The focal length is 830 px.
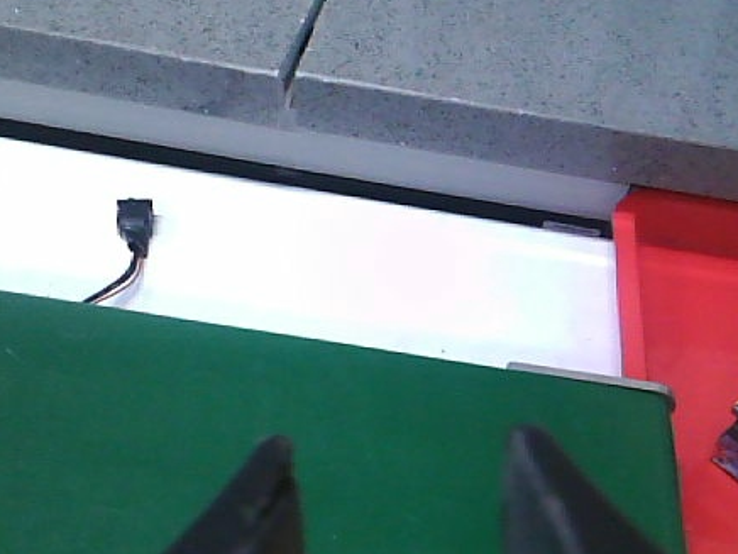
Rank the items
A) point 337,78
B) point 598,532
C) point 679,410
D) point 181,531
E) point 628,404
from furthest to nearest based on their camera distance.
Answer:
point 337,78, point 679,410, point 628,404, point 181,531, point 598,532

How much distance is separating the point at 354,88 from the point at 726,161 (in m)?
0.221

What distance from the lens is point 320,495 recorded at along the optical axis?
0.341 meters

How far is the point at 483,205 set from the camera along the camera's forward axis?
578 millimetres

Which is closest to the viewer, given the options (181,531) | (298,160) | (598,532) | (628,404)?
(598,532)

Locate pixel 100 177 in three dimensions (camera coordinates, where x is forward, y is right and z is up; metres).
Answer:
(0.556, -0.176, 0.066)

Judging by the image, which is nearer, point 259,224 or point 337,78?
point 337,78

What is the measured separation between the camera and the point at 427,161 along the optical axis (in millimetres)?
537

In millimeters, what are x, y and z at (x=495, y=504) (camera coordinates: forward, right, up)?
(343, 52, -93)

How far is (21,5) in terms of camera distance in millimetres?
514

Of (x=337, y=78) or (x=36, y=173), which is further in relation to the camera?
(x=36, y=173)

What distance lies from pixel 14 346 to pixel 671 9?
469 millimetres

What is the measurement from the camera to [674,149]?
0.479m

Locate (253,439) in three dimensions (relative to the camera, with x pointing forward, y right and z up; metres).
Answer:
(0.355, -0.049, -0.069)

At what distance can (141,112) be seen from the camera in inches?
21.54

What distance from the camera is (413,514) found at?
338 millimetres

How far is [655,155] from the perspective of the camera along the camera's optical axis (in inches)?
19.05

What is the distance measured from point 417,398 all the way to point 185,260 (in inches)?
7.96

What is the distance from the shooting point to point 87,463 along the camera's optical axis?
34.4 cm

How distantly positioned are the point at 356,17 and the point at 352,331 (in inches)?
8.09

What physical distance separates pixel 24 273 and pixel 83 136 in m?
0.130

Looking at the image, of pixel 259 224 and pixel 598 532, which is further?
pixel 259 224

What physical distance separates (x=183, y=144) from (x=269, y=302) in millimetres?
144
